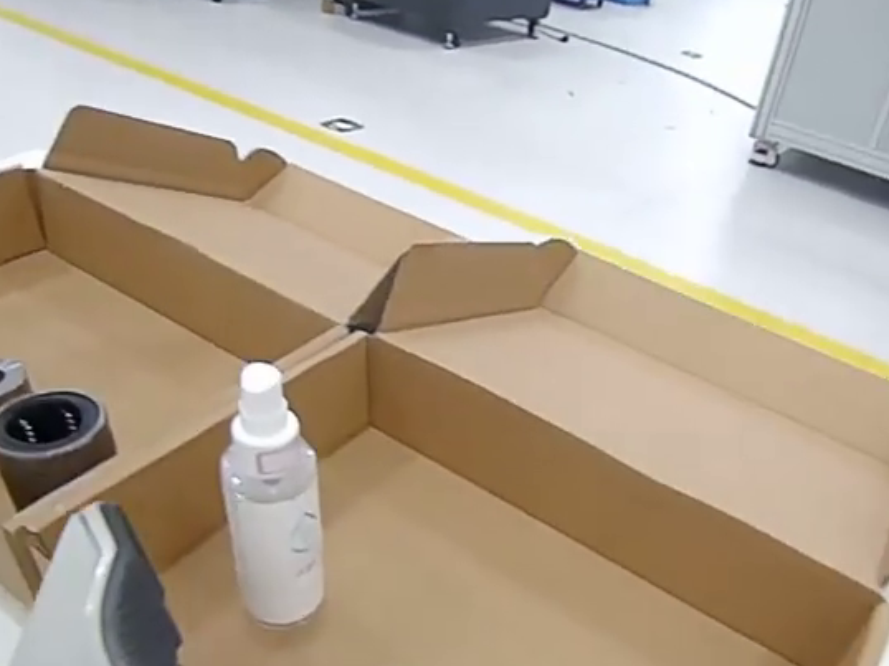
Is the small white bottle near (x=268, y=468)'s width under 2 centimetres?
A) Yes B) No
B
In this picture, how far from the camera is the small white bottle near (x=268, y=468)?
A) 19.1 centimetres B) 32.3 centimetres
B
